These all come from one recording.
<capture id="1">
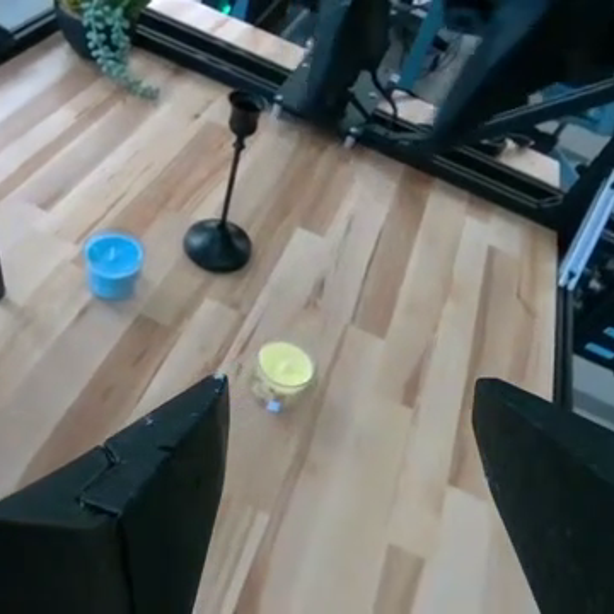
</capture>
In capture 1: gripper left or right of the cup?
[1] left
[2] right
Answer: 2
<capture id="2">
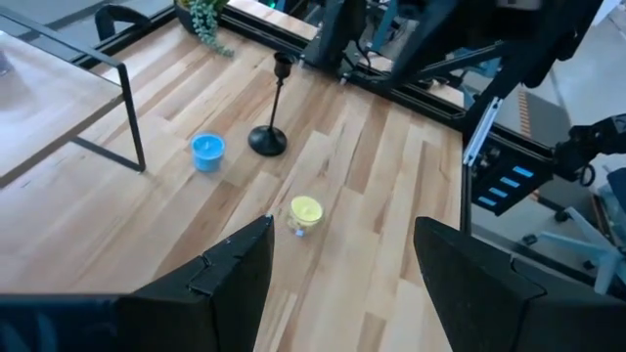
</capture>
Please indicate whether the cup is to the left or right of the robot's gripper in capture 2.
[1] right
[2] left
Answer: 2
